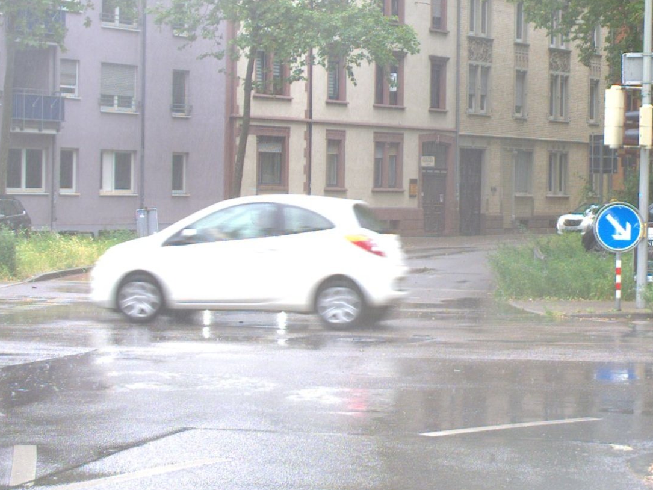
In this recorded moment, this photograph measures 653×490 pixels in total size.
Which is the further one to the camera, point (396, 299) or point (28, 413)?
point (28, 413)

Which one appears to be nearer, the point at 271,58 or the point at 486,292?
the point at 486,292

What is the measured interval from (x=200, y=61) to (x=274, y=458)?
60.2 metres

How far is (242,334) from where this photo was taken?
2296cm

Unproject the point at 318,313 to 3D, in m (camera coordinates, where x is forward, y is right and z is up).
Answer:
(22.80, -0.09, -0.75)

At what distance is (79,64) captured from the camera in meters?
65.6

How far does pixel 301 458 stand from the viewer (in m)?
11.3

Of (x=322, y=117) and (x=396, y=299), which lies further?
(x=322, y=117)

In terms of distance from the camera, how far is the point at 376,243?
74.1 ft

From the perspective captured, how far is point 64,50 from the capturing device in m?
65.2

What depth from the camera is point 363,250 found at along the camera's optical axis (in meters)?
22.6

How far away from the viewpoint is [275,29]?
66.9m

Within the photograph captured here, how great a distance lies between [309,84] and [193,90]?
6866 millimetres

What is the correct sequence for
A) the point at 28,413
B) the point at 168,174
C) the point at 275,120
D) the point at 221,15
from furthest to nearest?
1. the point at 275,120
2. the point at 168,174
3. the point at 221,15
4. the point at 28,413

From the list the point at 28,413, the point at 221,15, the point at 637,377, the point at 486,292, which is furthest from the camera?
the point at 221,15

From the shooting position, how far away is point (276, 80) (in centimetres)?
6798

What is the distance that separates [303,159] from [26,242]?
135 ft

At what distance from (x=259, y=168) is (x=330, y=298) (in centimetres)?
4512

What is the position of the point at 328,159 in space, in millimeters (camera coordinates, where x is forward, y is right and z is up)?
(77645, 101, 3196)

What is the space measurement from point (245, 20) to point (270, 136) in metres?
4.30

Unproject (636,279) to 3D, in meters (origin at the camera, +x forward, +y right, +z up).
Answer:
(27.56, 4.15, -0.45)

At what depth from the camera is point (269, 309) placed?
75.3ft

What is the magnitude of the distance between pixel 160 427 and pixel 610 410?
15788 mm
